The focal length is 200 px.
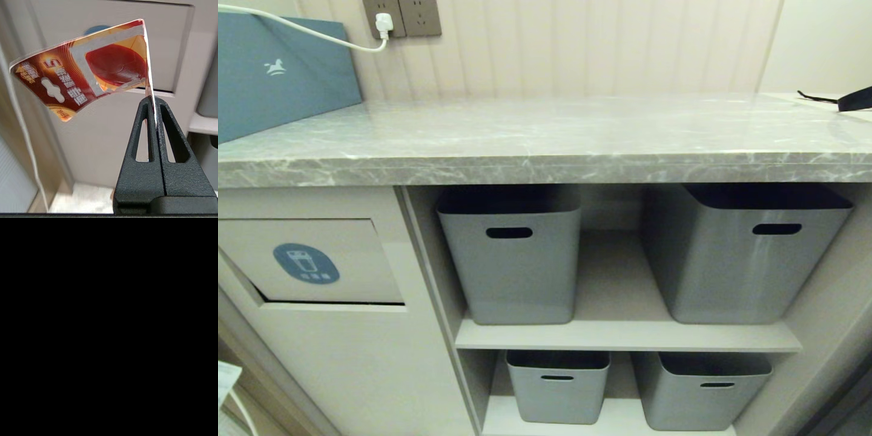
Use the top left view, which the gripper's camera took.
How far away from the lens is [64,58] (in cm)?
14.8

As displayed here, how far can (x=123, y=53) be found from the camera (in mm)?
147

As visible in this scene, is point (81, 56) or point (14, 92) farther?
point (14, 92)

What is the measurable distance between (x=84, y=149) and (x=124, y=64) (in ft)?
1.853

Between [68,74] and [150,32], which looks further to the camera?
[150,32]

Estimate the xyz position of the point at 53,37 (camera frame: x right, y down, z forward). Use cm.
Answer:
(-11.4, -15.0, 43.2)

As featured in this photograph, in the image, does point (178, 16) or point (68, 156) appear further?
point (68, 156)

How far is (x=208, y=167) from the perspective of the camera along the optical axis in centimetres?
67.4

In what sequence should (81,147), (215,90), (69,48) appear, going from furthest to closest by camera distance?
(81,147) > (215,90) > (69,48)

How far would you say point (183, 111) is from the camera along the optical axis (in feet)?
1.572

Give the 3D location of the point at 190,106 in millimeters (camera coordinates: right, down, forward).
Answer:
(198, -7, 462)

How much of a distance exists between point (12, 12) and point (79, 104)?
0.330 metres

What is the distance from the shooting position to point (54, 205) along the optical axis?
861mm

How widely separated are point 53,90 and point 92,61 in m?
0.044

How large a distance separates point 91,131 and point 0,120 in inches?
9.31

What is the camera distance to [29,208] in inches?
29.22

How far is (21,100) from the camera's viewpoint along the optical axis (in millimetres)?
528

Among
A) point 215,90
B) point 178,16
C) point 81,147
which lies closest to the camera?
point 178,16

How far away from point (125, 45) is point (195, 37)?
272 millimetres

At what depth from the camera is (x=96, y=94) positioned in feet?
0.591

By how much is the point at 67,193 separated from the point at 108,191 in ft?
0.568

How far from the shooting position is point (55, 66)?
0.503 ft

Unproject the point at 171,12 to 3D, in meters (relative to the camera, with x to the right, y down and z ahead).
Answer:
(0.110, -0.170, 0.337)
